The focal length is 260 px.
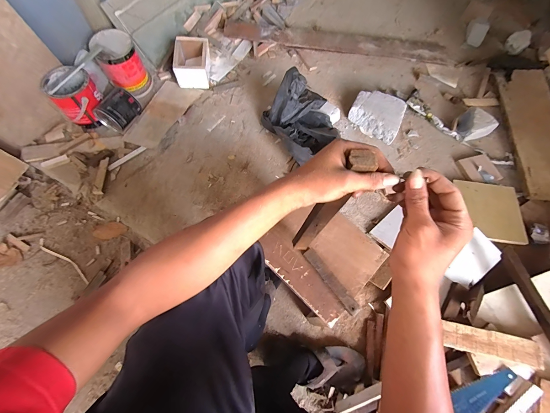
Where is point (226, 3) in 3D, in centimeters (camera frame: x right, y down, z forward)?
(-23.3, -98.1, 123.4)

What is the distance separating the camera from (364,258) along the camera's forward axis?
60.1 centimetres

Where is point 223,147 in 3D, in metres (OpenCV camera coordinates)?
(-0.195, -0.225, 0.969)

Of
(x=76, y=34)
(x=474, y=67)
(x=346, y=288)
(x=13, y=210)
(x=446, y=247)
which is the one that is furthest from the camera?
(x=474, y=67)

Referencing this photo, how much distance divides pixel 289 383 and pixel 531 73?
1.564 metres

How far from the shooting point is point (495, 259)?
0.772 meters

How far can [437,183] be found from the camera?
11.27 inches

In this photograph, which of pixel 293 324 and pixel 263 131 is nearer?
pixel 293 324

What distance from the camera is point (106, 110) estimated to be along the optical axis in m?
0.889

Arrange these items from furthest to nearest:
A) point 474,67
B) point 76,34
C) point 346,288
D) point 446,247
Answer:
point 474,67
point 76,34
point 346,288
point 446,247

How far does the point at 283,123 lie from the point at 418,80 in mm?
709

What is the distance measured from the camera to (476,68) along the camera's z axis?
1.189 meters

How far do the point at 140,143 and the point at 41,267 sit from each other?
0.511 meters

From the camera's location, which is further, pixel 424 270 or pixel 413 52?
pixel 413 52

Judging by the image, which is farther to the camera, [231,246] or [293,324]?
[293,324]

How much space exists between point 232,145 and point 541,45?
166.1 cm

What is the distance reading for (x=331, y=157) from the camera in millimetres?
301

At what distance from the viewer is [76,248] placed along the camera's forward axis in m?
0.833

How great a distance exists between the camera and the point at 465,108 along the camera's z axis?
1.081 meters

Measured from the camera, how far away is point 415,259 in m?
0.276

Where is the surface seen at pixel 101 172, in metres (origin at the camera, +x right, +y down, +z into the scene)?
(-0.603, -0.118, 0.888)

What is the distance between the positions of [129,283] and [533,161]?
1343 mm

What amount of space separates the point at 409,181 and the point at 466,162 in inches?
36.19
